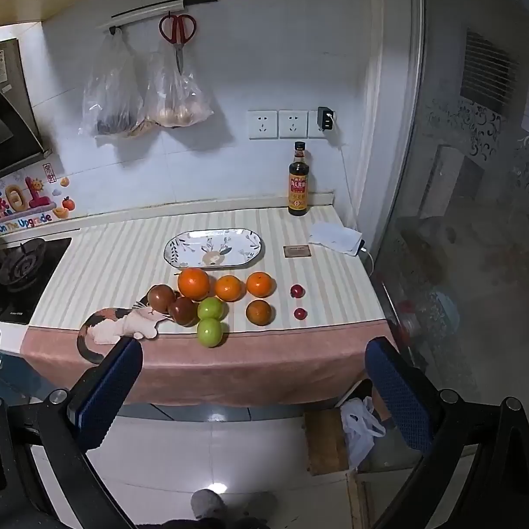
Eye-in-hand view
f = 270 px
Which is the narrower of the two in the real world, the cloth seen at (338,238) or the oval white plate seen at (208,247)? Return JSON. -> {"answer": "cloth"}
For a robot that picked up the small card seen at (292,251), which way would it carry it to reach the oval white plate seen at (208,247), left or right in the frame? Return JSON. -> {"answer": "left"}
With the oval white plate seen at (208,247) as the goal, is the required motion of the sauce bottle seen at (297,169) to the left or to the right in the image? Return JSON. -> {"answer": "left"}
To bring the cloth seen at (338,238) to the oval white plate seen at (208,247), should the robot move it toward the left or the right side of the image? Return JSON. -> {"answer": "left"}
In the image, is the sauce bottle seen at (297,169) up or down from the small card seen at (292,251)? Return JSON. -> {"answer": "up"}
